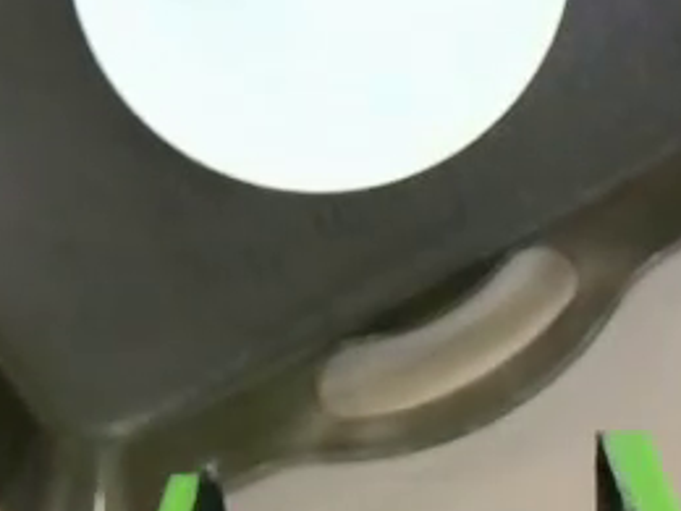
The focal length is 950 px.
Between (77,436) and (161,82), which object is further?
(77,436)

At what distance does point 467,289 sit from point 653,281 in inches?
2.63

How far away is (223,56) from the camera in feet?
0.641

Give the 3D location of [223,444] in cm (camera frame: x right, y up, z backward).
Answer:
(-3.6, -5.9, -29.2)

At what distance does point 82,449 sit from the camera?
29.4cm

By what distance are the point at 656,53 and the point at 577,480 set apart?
0.525 ft

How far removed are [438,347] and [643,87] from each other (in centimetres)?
10.2

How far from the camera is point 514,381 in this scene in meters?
0.288

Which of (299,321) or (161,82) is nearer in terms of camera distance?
(161,82)

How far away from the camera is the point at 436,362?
0.982ft

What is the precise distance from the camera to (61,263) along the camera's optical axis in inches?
10.69

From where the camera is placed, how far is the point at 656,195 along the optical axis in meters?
0.281

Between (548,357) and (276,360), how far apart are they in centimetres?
8.3

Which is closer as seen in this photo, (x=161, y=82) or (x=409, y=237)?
(x=161, y=82)

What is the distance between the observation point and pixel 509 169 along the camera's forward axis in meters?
0.278

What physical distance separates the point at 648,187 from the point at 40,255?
0.604ft

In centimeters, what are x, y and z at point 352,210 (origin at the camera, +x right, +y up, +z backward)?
(0.3, 1.3, -27.6)

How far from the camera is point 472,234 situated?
28.4cm

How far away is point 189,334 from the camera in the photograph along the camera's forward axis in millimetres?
286

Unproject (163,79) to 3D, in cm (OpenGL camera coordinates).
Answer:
(-3.8, 3.7, -19.6)
